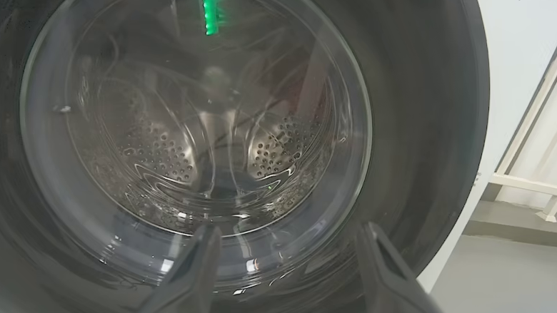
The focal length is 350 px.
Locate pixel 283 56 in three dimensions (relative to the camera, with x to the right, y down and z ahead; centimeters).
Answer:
(0.5, -8.8, 32.6)

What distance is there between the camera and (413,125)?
316 mm

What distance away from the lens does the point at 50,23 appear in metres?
0.28

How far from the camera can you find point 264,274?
1.262 feet

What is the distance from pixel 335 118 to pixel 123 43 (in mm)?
199

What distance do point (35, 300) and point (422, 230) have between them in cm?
38.1

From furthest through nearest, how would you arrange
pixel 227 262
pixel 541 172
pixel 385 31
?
pixel 541 172
pixel 227 262
pixel 385 31

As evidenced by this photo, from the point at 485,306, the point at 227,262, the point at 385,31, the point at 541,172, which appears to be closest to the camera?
the point at 385,31

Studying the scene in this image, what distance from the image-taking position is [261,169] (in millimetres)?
380

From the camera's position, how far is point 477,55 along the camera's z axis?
287mm

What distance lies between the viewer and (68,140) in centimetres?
33.6

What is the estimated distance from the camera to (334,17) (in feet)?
0.95

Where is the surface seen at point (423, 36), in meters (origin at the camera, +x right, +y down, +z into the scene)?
(0.115, -0.094, 0.284)

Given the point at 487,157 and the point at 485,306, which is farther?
the point at 485,306

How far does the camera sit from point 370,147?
0.34 meters

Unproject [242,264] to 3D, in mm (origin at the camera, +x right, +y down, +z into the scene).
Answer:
(-41, 127, 396)

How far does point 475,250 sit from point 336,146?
1292mm

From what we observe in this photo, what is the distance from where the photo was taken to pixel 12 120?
29.2 cm

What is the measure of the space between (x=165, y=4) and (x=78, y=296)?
28.0 centimetres

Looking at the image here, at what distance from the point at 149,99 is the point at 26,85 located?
9.6 centimetres

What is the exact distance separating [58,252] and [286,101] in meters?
0.26

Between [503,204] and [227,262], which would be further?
[503,204]

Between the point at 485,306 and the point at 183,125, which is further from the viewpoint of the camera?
the point at 485,306
